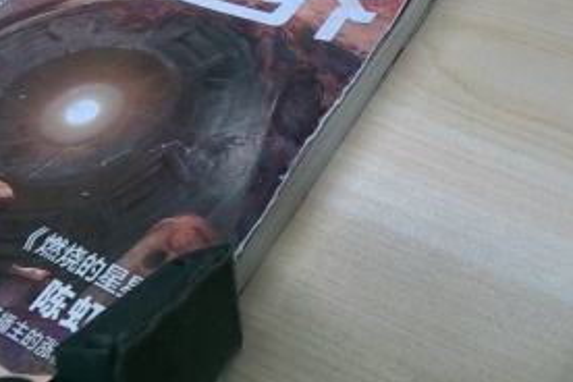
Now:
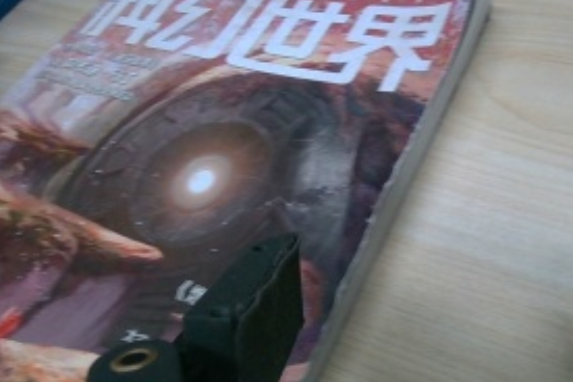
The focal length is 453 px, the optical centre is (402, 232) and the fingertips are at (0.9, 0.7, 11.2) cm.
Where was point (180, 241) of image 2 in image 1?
[41, 179]
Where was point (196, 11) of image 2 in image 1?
out of view
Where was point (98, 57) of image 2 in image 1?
out of view
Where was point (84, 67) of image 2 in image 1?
out of view
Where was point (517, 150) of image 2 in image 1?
[460, 124]
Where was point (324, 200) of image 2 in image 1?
[232, 149]
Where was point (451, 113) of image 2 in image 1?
[392, 75]
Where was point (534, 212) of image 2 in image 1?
[471, 191]
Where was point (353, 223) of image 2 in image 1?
[263, 178]
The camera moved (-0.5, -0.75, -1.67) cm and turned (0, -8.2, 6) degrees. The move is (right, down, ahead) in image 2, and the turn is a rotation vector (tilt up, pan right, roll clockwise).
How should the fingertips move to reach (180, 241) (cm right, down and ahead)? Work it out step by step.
In image 1: (41, 179)
Lens distortion: small
Without the rotation = (41, 179) rotated by (0, 8.2, -6) degrees = (134, 215)
Disparity in x = 134 - 180 = -46 px
Pixels from centre = 134 - 402 = -268 px
Depth = (focal length * move right - pixels from centre * move ahead) / disparity = (453 * (-0.5) - (-268) * (-1.67)) / (-46) = (-226.5 - 447.56) / (-46) = -674.06 / (-46) = 14.7 cm
Right of the camera = (x - centre x) * depth / focal length = (180 - 402) * 14.7 / 453 = -7.2 cm
Down from the camera = (y - centre y) * depth / focal length = (241 - 232) * 14.7 / 453 = 0.3 cm
Offset = (right, down, depth) - fingertips = (-7.2, 0.3, 14.7) - (0.9, 0.7, 11.2) = (-8.1, -0.4, 3.5) cm
If I closed now, would that point be between the fingertips? no
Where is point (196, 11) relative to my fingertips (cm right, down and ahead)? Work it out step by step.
In image 1: out of view, so can't triangulate
Depth by eye ≈ 19.7 cm
Right of the camera = (x - centre x) * depth / focal length = (196 - 402) * 19.7 / 453 = -9.0 cm
Down from the camera = (y - centre y) * depth / focal length = (11 - 232) * 19.7 / 453 = -9.6 cm
Offset = (right, down, depth) - fingertips = (-9.0, -9.6, 19.7) - (0.9, 0.7, 11.2) = (-9.9, -10.3, 8.5) cm
If I closed now, would that point be between the fingertips? no
